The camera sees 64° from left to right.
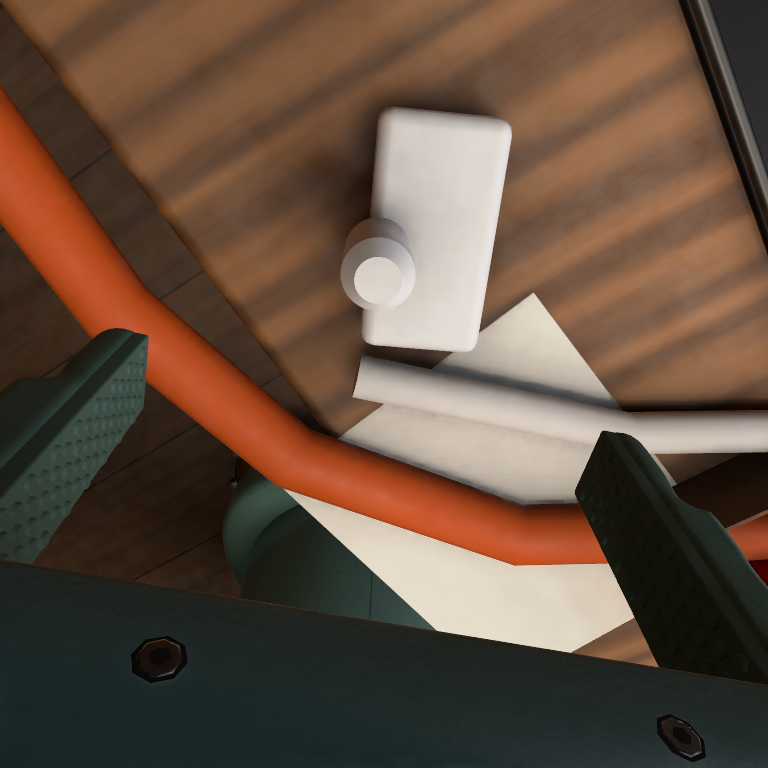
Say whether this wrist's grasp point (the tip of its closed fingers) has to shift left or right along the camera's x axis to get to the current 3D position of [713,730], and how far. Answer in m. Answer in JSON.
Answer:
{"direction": "right", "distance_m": 0.035}

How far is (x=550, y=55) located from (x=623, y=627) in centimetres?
42.8

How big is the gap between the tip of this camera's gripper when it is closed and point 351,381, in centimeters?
25.8

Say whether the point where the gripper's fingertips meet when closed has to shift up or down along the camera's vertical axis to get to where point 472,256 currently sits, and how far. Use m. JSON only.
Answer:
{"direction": "up", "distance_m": 0.079}

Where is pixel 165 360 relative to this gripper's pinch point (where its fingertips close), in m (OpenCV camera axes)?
(-0.127, -0.022, 0.212)

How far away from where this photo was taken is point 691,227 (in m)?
0.369

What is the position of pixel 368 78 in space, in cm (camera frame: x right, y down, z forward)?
(-0.8, -16.5, 33.3)

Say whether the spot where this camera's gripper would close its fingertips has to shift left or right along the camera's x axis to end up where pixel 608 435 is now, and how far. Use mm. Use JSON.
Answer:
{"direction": "right", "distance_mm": 57}

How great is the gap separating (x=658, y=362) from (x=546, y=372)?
7.4 centimetres

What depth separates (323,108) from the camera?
33.9cm

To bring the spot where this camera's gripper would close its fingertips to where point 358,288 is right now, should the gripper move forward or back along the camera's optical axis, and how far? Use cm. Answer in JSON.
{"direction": "forward", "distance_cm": 13.2}

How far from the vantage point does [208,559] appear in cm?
138.4

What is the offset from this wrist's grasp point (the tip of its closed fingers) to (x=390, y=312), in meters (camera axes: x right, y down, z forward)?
(0.006, -0.049, 0.200)

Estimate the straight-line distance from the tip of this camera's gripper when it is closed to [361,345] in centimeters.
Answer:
24.9

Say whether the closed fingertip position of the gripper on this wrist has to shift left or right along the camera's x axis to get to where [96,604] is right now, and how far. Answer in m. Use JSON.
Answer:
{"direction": "left", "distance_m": 0.025}

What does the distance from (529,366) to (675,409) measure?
10.9 centimetres

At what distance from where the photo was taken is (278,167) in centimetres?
35.2

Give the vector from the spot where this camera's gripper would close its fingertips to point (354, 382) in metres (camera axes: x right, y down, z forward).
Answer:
(-0.017, -0.009, 0.242)

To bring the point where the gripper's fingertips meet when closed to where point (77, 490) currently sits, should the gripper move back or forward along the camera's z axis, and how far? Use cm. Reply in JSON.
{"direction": "back", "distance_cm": 3.9}

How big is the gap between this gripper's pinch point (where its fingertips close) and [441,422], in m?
0.272
